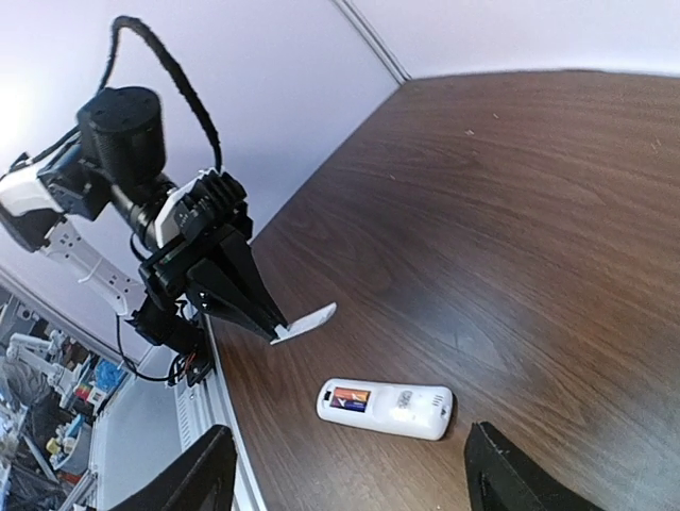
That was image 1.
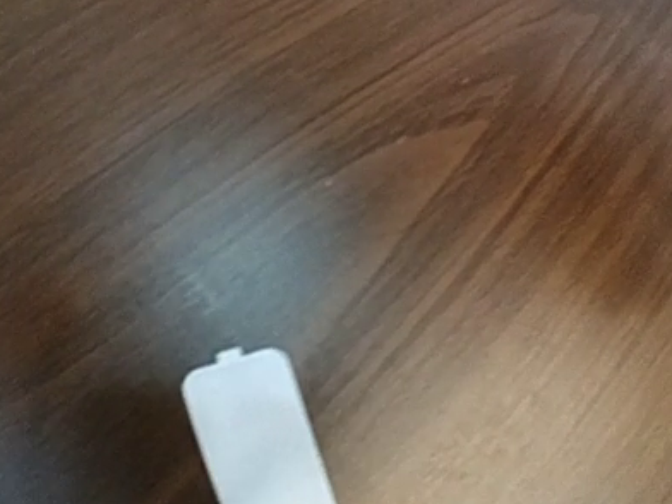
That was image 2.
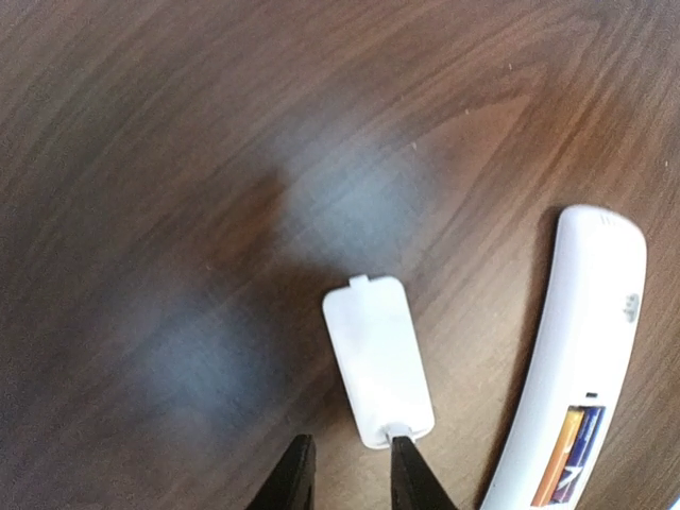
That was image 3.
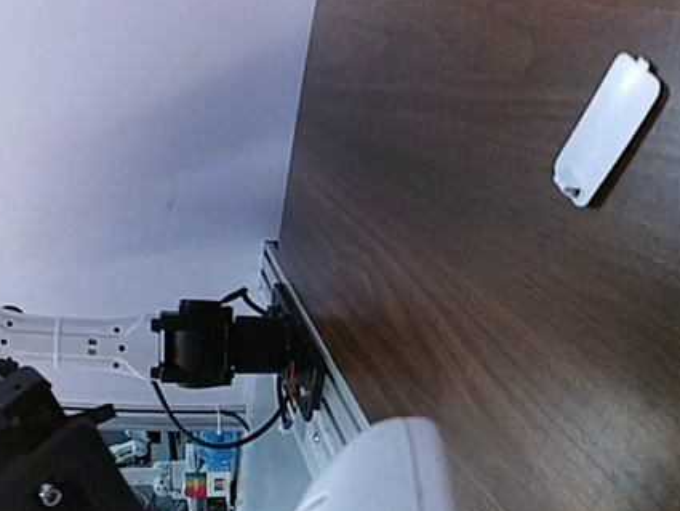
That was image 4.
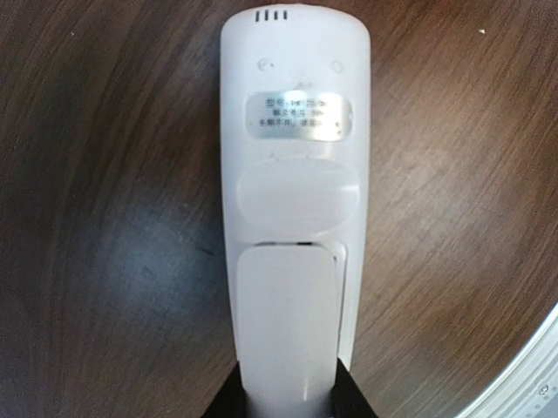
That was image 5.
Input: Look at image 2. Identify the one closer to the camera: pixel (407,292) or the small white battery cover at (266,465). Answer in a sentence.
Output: Of pixel (407,292) and the small white battery cover at (266,465), nearest the camera position is the small white battery cover at (266,465).
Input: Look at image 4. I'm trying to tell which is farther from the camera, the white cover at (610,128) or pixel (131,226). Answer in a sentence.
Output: Of the white cover at (610,128) and pixel (131,226), the more distant from the viewpoint is pixel (131,226).
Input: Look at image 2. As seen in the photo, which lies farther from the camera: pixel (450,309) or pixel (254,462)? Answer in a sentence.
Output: Of pixel (450,309) and pixel (254,462), the more remote from the camera is pixel (450,309).
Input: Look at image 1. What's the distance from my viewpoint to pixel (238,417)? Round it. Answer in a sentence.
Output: The camera's distance to pixel (238,417) comes out to 17 inches.
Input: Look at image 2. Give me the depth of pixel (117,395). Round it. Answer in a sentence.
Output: Pixel (117,395) is at a depth of 5 inches.
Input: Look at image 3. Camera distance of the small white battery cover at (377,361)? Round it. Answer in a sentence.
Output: Relative to the camera, the small white battery cover at (377,361) sits at a depth of 5 inches.
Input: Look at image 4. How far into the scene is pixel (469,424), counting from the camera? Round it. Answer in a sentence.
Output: Along the camera's viewing axis, pixel (469,424) is 11 inches out.
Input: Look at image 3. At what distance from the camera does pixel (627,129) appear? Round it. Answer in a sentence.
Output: The picture puts pixel (627,129) at a depth of 5 inches.
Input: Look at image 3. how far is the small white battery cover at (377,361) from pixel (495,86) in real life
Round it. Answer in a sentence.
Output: A string stretched from pixel (495,86) to the small white battery cover at (377,361) would measure 5 inches.
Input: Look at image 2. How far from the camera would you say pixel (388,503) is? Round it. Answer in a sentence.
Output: Along the camera's viewing axis, pixel (388,503) is 6 inches out.
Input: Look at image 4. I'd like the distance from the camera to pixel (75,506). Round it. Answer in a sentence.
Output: The camera's distance to pixel (75,506) comes out to 5 inches.
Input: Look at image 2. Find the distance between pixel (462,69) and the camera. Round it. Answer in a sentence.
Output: The estimated depth of pixel (462,69) from the camera is 7 inches.
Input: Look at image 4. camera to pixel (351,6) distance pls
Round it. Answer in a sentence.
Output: The camera's distance to pixel (351,6) comes out to 19 inches.
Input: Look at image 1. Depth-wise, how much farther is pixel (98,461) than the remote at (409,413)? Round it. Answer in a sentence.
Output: Subtracting the depth of the remote at (409,413) from that of pixel (98,461) gives 15 inches.
